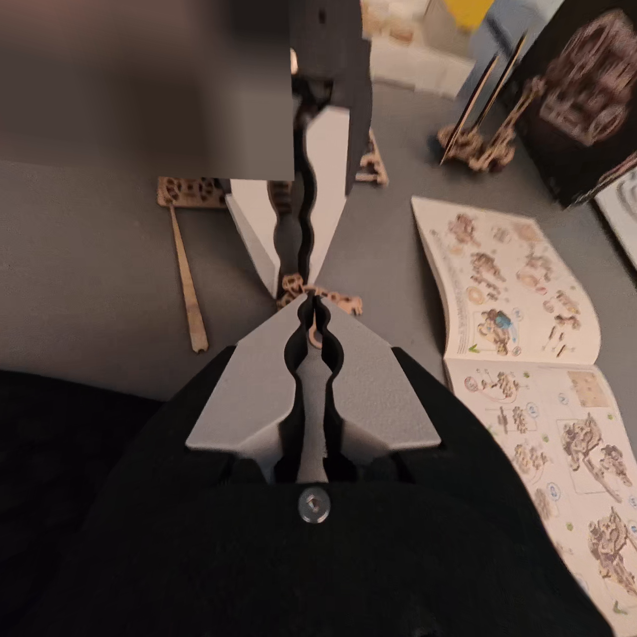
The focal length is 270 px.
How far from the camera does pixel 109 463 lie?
0.111 m

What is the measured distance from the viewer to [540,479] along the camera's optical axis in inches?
6.76

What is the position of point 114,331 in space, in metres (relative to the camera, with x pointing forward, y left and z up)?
(0.148, 0.113, -0.007)

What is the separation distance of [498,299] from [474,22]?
49.1cm

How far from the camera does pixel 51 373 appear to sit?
134mm

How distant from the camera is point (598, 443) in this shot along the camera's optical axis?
0.191m

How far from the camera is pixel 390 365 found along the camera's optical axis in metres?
0.087

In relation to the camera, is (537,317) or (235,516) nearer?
(235,516)

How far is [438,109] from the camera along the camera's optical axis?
314 millimetres

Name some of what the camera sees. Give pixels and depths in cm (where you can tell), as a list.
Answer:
- assembly (341, 298)
- black box (586, 103): 26.6 cm
- partly built model (475, 144): 26.9 cm

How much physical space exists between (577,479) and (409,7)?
0.589 metres

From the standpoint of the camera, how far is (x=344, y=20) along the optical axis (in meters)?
0.122

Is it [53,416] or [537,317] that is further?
[537,317]

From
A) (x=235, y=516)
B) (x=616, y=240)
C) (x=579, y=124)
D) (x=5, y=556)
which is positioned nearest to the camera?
(x=235, y=516)

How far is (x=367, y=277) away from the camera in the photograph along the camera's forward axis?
203 mm

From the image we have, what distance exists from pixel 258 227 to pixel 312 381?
94mm

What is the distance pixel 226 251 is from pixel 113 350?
88mm

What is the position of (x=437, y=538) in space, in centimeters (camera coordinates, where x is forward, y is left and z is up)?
(4.6, -2.0, -3.8)
